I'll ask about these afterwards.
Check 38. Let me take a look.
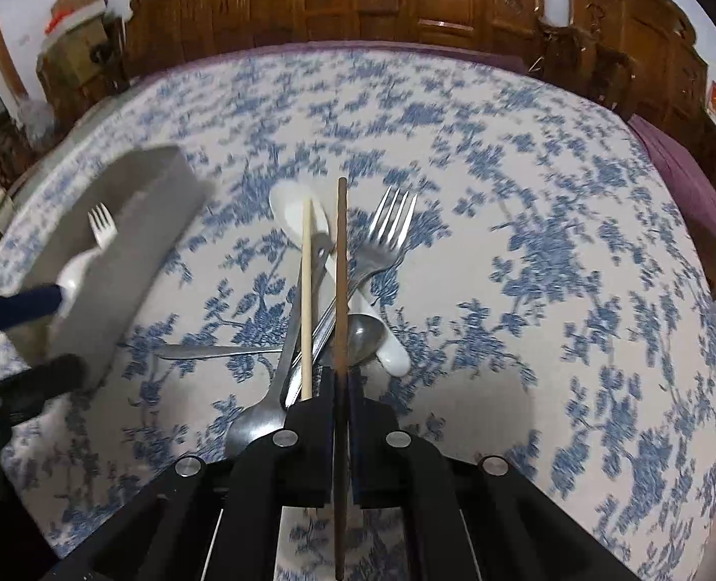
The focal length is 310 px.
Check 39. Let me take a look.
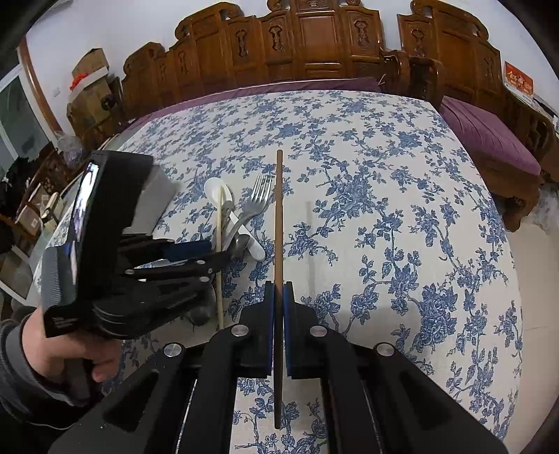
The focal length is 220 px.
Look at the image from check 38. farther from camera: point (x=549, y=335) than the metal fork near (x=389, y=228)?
no

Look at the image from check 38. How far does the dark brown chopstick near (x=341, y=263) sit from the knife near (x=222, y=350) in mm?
88 millimetres

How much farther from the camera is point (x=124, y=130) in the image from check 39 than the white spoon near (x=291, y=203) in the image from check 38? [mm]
1075 millimetres

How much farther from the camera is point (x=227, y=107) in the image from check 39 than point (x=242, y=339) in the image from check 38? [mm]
383 millimetres

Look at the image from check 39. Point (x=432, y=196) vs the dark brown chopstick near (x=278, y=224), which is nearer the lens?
the dark brown chopstick near (x=278, y=224)

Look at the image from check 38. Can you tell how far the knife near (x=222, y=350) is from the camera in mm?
168 millimetres

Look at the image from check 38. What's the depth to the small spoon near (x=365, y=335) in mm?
154 millimetres

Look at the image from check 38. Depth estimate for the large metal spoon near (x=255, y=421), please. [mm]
136 millimetres

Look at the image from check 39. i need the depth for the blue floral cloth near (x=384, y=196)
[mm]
247 millimetres

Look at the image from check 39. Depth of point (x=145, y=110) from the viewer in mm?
1379 millimetres

